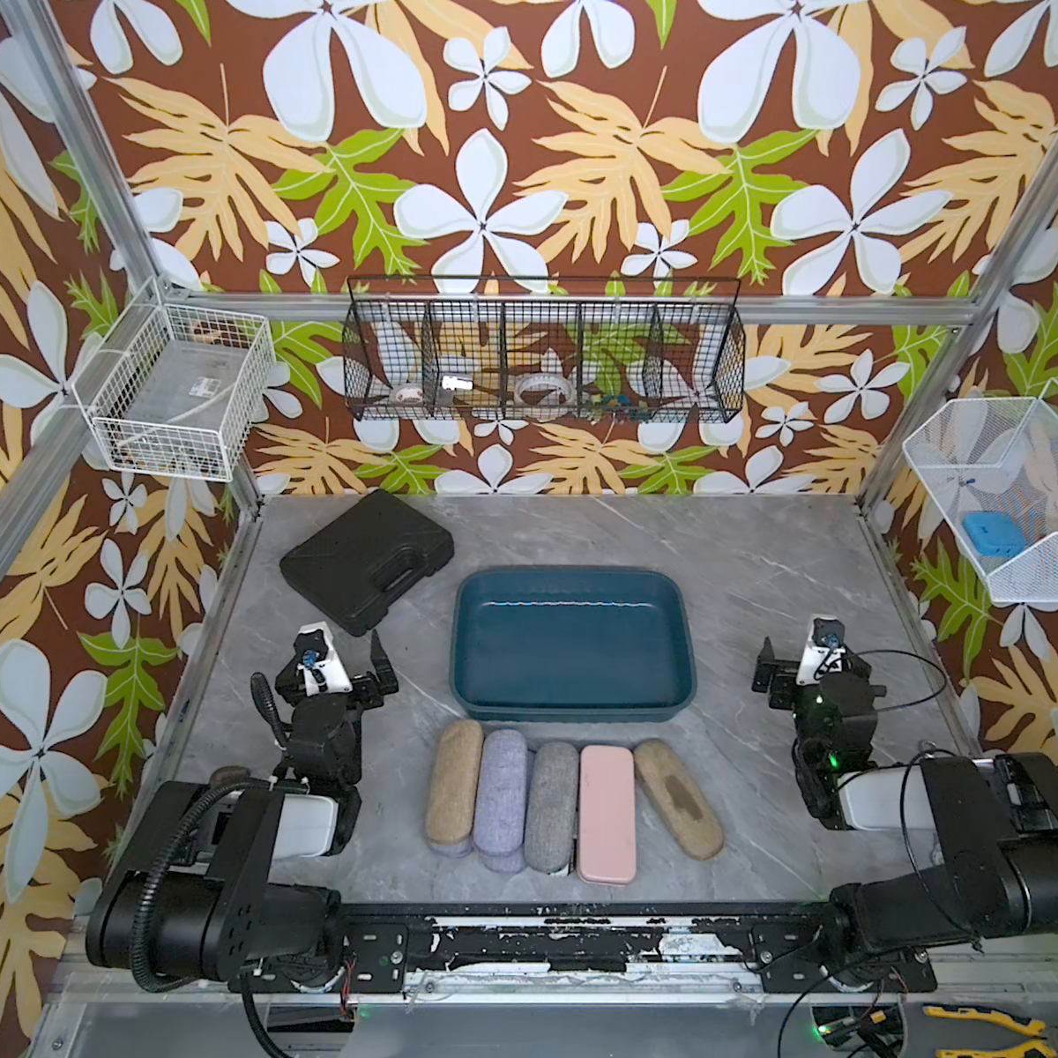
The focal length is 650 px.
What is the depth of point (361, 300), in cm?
92.1
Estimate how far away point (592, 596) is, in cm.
108.0
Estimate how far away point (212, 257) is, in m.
0.91
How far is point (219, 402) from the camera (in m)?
0.85
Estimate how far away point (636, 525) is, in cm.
119.2
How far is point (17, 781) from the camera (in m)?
0.69
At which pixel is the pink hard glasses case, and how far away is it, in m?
(607, 771), 0.835 m
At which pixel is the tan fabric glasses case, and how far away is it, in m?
(457, 764), 0.838 m
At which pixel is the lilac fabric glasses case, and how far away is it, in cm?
(499, 813), 79.8 cm
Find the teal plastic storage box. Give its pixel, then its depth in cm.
(618, 650), 102.3 cm
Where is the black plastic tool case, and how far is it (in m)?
(350, 569), 1.058 m
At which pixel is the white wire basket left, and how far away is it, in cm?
(173, 389), 86.6 cm
